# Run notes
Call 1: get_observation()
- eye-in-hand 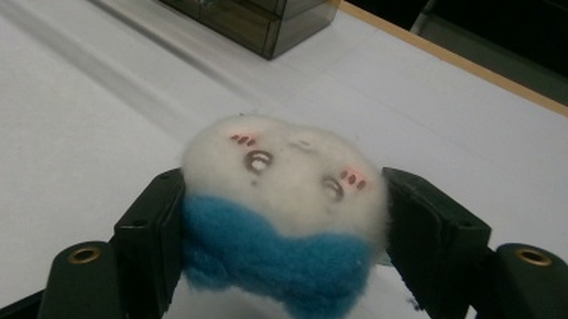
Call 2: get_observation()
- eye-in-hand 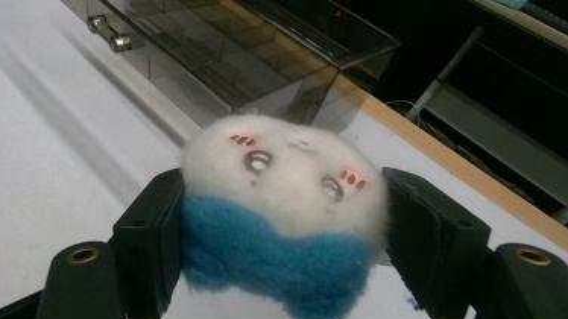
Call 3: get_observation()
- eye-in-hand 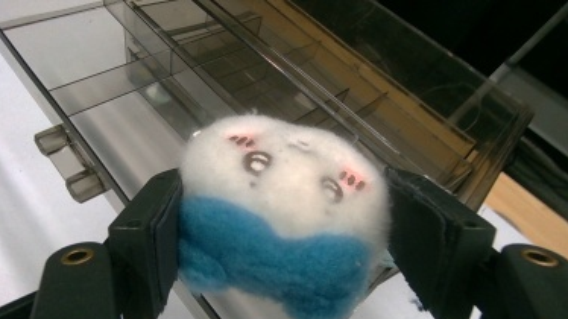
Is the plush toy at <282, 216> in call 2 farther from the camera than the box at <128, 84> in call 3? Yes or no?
no
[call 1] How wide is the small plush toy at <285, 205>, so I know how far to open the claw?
5.6 cm
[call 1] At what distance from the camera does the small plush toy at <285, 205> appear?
7.7 cm
